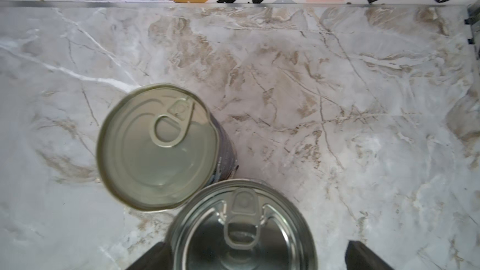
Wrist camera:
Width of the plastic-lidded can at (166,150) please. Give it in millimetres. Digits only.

76

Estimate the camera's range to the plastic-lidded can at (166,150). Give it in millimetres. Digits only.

114

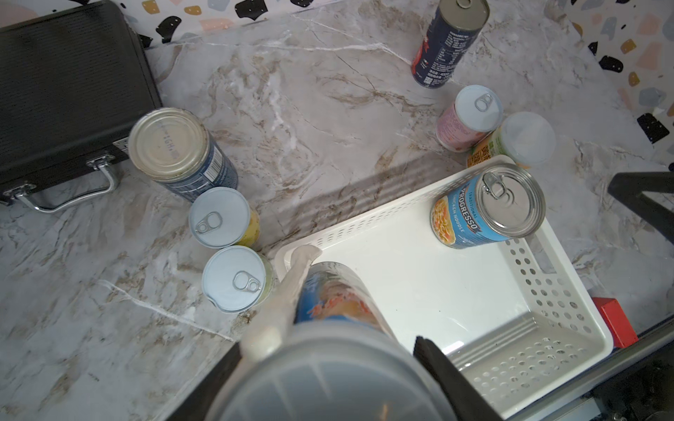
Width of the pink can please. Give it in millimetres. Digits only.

67

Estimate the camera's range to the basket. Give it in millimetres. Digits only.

361

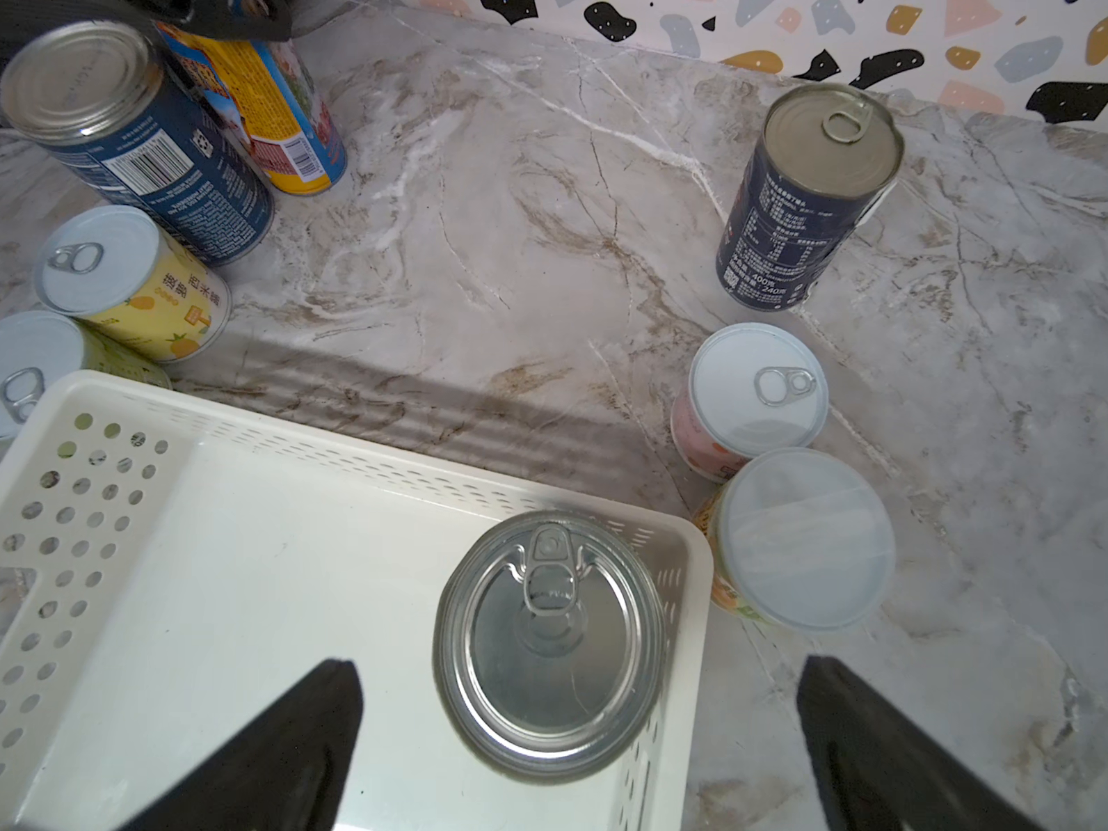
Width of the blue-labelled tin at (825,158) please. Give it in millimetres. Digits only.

68

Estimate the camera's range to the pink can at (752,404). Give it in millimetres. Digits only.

253

